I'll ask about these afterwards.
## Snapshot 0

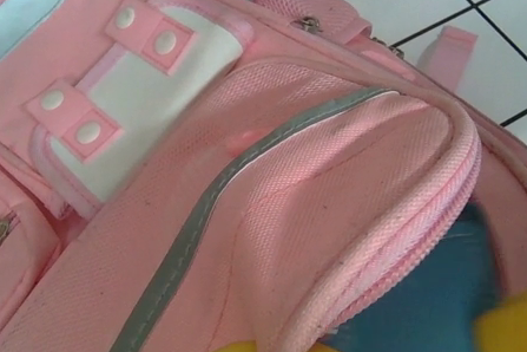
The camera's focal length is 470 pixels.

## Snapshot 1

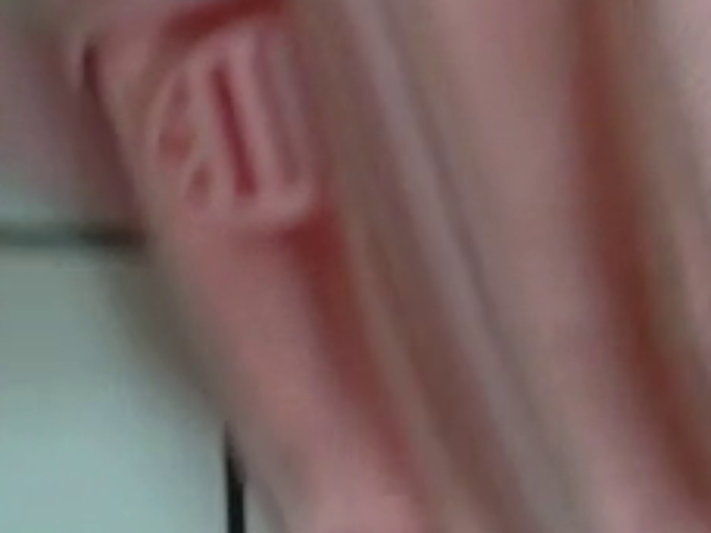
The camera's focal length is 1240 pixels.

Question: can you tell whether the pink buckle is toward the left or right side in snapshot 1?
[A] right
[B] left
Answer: B

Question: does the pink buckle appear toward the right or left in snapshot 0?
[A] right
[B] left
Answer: B

